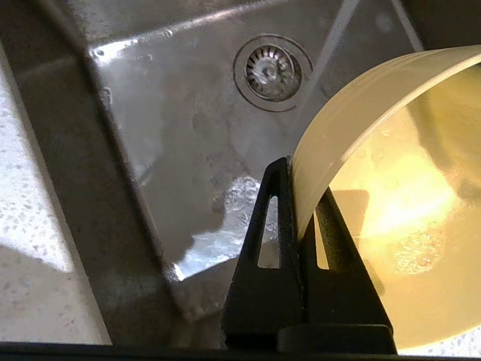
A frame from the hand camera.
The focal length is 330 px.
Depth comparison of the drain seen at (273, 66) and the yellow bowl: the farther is the drain.
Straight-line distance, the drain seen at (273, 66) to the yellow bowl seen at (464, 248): 0.39 m.
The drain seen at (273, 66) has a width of 0.10 m.
